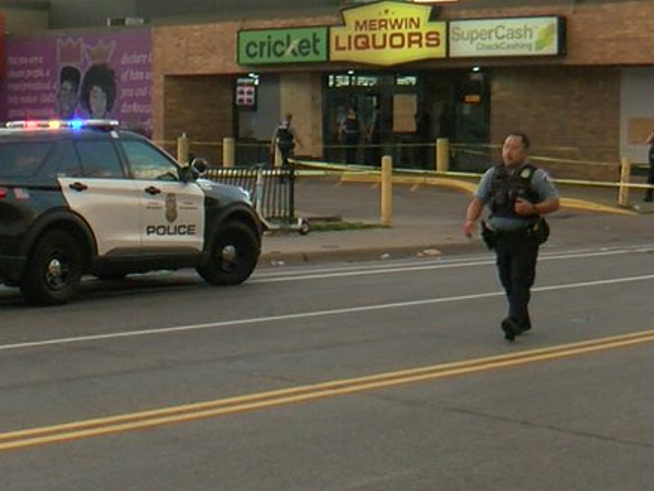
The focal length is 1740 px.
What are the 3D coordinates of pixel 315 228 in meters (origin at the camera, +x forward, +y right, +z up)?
(28.93, -0.20, 0.29)

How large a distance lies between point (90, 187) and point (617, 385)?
7266 mm

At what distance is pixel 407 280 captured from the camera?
2068 centimetres

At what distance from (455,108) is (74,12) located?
18656 millimetres

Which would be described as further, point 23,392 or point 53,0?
point 53,0

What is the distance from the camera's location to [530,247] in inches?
572

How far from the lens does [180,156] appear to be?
45.4 metres

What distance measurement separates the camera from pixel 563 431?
1039 centimetres

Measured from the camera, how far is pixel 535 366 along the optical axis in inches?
518

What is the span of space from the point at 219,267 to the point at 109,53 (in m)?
33.7

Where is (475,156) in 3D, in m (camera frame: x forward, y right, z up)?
(45.07, 3.81, 2.30)

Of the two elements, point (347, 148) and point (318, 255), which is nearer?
point (318, 255)

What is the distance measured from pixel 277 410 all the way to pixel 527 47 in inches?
1234

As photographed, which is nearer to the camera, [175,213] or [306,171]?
[175,213]

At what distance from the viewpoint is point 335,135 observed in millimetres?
47730

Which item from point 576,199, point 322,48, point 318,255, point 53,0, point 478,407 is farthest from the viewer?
point 53,0

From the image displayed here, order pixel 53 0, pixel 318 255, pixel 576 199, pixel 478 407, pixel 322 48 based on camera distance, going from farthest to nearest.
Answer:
1. pixel 53 0
2. pixel 322 48
3. pixel 576 199
4. pixel 318 255
5. pixel 478 407

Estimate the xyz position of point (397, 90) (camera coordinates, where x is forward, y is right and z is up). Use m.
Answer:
(46.30, 1.86, 4.11)

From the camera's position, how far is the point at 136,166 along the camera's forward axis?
1847cm

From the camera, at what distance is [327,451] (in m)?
9.64

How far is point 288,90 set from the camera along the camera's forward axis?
161 feet

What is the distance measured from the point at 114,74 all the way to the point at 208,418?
4249cm

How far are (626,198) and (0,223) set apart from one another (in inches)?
894
